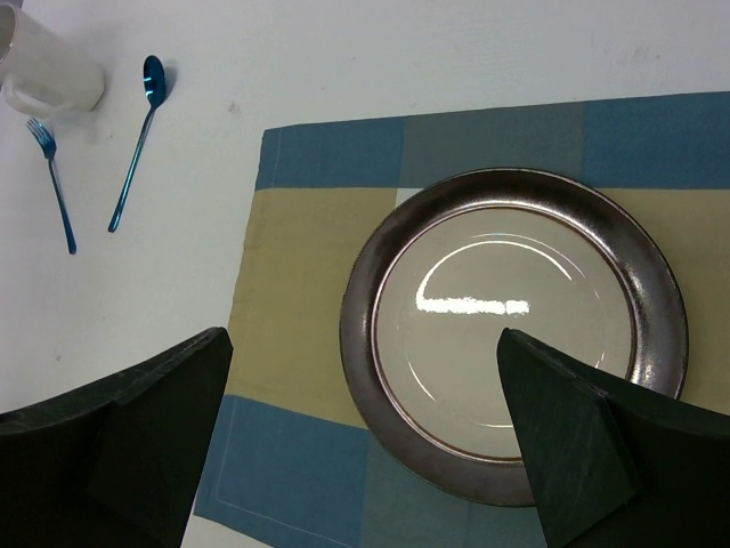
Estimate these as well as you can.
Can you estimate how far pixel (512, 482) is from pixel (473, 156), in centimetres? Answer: The segment joining pixel (473, 156) and pixel (512, 482) has a length of 23.3 centimetres.
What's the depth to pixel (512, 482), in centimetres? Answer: The z-distance from the camera to pixel (512, 482) is 28.3 centimetres.
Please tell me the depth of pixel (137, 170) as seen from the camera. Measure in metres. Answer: Pixel (137, 170) has a depth from the camera of 0.519 metres.
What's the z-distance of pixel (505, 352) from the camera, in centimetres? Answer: Seen from the camera, pixel (505, 352) lies at a depth of 13.9 centimetres.
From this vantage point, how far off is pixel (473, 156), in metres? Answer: Seen from the camera, pixel (473, 156) lies at a depth of 0.349 metres.
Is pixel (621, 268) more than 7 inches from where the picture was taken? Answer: yes
